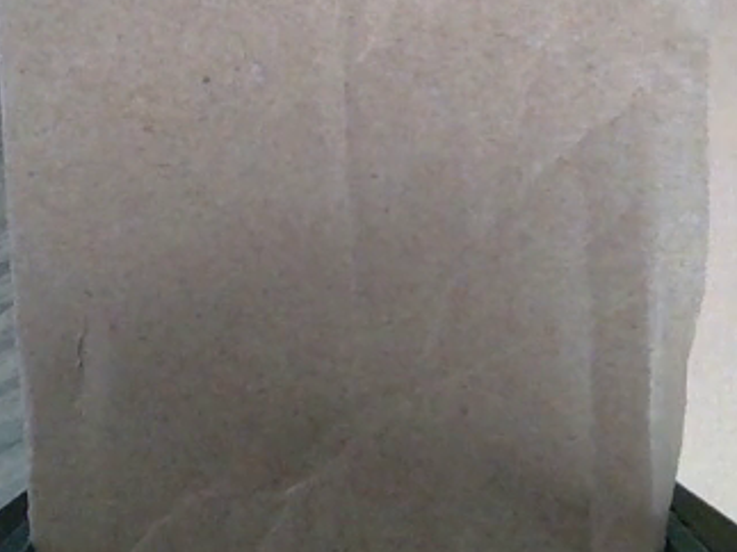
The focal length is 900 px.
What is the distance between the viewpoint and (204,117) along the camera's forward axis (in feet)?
0.241

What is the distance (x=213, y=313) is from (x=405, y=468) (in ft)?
0.070

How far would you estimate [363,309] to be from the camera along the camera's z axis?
7.6 cm

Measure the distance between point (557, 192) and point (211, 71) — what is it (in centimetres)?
3.1

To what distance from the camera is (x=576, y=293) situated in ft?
0.253

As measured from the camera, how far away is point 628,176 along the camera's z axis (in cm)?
7.6

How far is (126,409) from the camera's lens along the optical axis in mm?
77

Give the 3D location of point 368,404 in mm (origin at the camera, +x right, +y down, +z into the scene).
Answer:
(0, 11, 78)

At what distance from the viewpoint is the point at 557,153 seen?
7.5cm

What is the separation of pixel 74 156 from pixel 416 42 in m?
0.030

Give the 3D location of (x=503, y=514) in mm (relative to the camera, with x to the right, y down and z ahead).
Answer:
(12, 21, 80)

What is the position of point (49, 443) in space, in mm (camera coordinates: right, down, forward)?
(-28, 14, 78)

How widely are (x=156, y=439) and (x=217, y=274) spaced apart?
0.60 inches

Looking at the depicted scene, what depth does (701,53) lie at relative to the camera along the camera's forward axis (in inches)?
2.92

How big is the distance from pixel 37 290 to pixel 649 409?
5.4 cm

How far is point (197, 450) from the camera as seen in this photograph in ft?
0.256

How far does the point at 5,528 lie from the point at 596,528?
0.052 metres

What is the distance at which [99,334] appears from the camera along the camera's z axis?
76 millimetres
